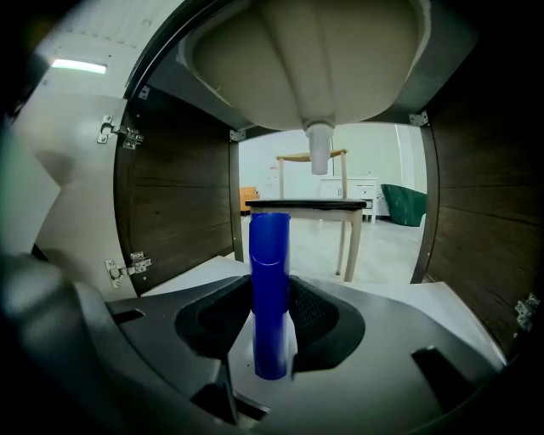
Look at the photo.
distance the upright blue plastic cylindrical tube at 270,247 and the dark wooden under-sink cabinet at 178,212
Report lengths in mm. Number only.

337

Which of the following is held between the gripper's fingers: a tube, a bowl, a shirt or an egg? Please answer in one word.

Tube

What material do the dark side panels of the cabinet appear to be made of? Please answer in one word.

Wood

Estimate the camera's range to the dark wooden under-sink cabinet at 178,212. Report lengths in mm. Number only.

308

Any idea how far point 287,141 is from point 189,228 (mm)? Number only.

2987

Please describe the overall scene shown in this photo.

The photo is a wide-angle view from inside a dark cabinet beneath a pale basin with a drain outlet. A black gripper in the foreground holds an upright blue cylindrical object. Through the opening, a chair, a white cabinet and a green object are visible in a bright room.

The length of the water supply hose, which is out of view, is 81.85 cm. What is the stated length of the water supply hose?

The stated length of the water supply hose is 81.85 cm.

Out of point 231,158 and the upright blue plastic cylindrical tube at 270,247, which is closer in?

upright blue plastic cylindrical tube at 270,247

